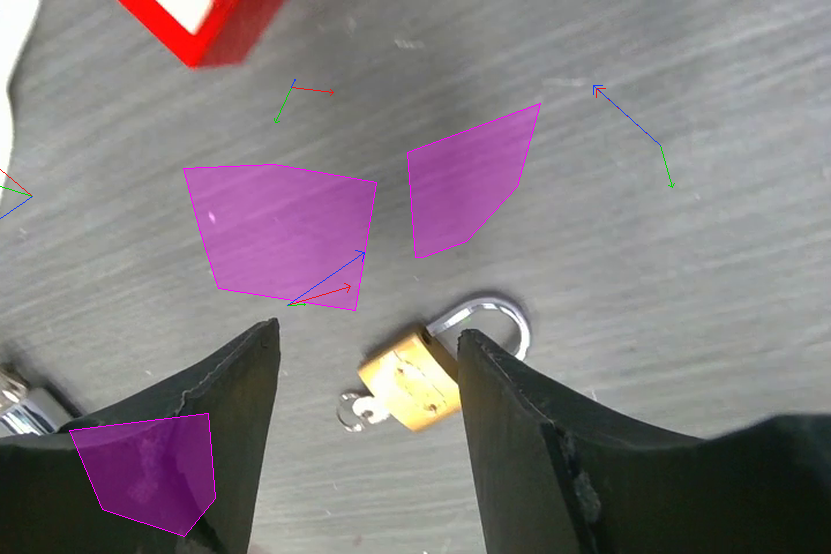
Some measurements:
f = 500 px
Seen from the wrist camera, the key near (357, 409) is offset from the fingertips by 0.4 cm to the left.
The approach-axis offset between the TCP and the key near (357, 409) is 1.2 cm.
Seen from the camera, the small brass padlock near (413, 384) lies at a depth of 19.1 cm.
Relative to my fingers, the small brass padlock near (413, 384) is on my right.
